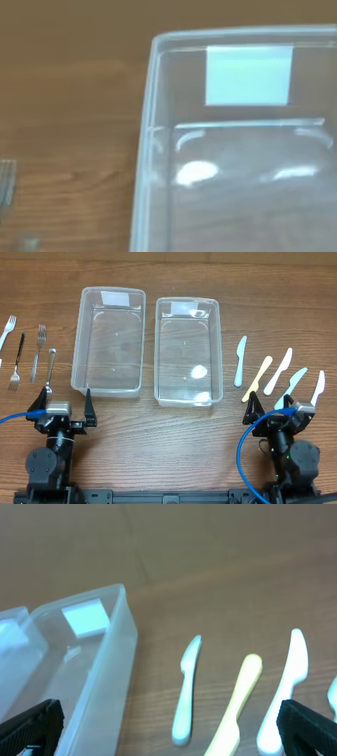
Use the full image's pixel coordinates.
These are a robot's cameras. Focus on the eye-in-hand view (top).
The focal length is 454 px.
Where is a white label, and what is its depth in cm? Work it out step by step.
Position in the image: (248, 74)
Edges: (206, 75), (290, 75)
Size in the image = 290 - 206 = 84 px
Real size ~ 8.0 cm
Depth = focal length * real size / size in the image = 454 * 8.0 / 84 = 43.2 cm
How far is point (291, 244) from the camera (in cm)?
32.2
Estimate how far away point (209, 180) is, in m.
0.388
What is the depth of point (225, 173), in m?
0.396
